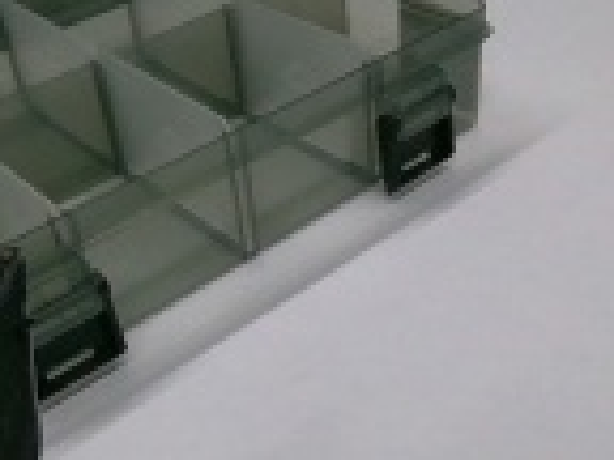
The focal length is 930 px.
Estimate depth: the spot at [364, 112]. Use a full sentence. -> From where the picture was taken, the spot at [364, 112] is about 10 in away.
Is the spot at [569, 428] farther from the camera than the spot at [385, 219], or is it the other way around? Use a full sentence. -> Of the spot at [569, 428] and the spot at [385, 219], the more remote from the camera is the spot at [385, 219].
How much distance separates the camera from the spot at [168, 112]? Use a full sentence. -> The distance between the lens and the spot at [168, 112] is 10 in.
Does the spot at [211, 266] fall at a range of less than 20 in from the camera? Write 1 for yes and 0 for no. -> 1
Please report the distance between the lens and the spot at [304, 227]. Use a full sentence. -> The spot at [304, 227] is at a depth of 11 in.
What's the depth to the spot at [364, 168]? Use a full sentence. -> From the look of it, the spot at [364, 168] is 11 in from the camera.
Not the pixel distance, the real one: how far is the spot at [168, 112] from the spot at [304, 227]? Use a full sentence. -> Measured in 3D, the distance from the spot at [168, 112] to the spot at [304, 227] is 2 in.
